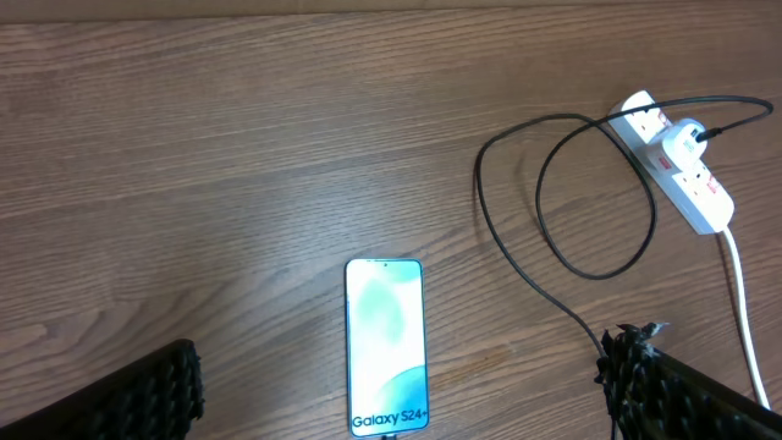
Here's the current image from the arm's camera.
Prompt: Is the phone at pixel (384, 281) inside 20 centimeters of the manipulator's finger tips?
Response: nope

